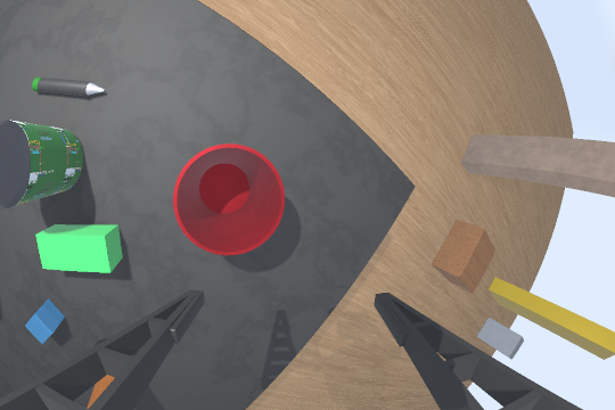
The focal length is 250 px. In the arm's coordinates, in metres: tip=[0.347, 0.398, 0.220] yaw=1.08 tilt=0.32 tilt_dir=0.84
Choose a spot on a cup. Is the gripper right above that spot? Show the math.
Cup: pixel (229, 199)
Going straight down, the gripper lands at: (240, 213)
Error right in the picture: about -0.010 m
Error up in the picture: about 0.014 m
Picture right, in the arm's axes = (cos(yaw), sin(yaw)) = (cos(1.08), sin(1.08)) = (0.471, 0.882)
Picture up, in the arm's axes = (-sin(yaw), cos(yaw)) = (-0.882, 0.471)
Move = error right * picture right + error up * picture up = -0.010 * (0.471, 0.882) + 0.014 * (-0.882, 0.471) = (-0.017, -0.002) m
New position = tip + move = (0.347, 0.398) + (-0.017, -0.002) = (0.330, 0.396) m
Length of the move = sqrt((-0.017)^2 + (-0.002)^2) = 0.017 m
Lined up (within 0.02 m)? 0.017 < 0.02, so yes
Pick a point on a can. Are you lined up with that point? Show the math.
Can: pixel (29, 162)
Going straight down, the gripper lands at: (240, 213)
Error right in the picture: about -0.186 m
Error up in the picture: about 0.068 m
Picture right, in the arm's axes = (cos(yaw), sin(yaw)) = (cos(1.08), sin(1.08)) = (0.471, 0.882)
Picture up, in the arm's axes = (-sin(yaw), cos(yaw)) = (-0.882, 0.471)
Move = error right * picture right + error up * picture up = -0.186 * (0.471, 0.882) + 0.068 * (-0.882, 0.471) = (-0.148, -0.132) m
New position = tip + move = (0.347, 0.398) + (-0.148, -0.132) = (0.199, 0.266) m
Length of the move = sqrt((-0.148)^2 + (-0.132)^2) = 0.198 m
Lined up (within 0.02 m)? 0.198 >= 0.02, so no
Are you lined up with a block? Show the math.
Block: pixel (80, 247)
Going straight down, the gripper lands at: (240, 213)
Error right in the picture: about -0.179 m
Error up in the picture: about -0.022 m
Picture right, in the arm's axes = (cos(yaw), sin(yaw)) = (cos(1.08), sin(1.08)) = (0.471, 0.882)
Picture up, in the arm's axes = (-sin(yaw), cos(yaw)) = (-0.882, 0.471)
Move = error right * picture right + error up * picture up = -0.179 * (0.471, 0.882) + (-0.022) * (-0.882, 0.471) = (-0.065, -0.168) m
New position = tip + move = (0.347, 0.398) + (-0.065, -0.168) = (0.282, 0.230) m
Length of the move = sqrt((-0.065)^2 + (-0.168)^2) = 0.180 m
Lined up (within 0.02 m)? 0.180 >= 0.02, so no
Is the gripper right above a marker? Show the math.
Marker: pixel (65, 85)
Going straight down, the gripper lands at: (240, 213)
Error right in the picture: about -0.208 m
Error up in the picture: about 0.154 m
Picture right, in the arm's axes = (cos(yaw), sin(yaw)) = (cos(1.08), sin(1.08)) = (0.471, 0.882)
Picture up, in the arm's axes = (-sin(yaw), cos(yaw)) = (-0.882, 0.471)
Move = error right * picture right + error up * picture up = -0.208 * (0.471, 0.882) + 0.154 * (-0.882, 0.471) = (-0.234, -0.111) m
New position = tip + move = (0.347, 0.398) + (-0.234, -0.111) = (0.113, 0.287) m
Length of the move = sqrt((-0.234)^2 + (-0.111)^2) = 0.259 m
Lined up (within 0.02 m)? 0.259 >= 0.02, so no
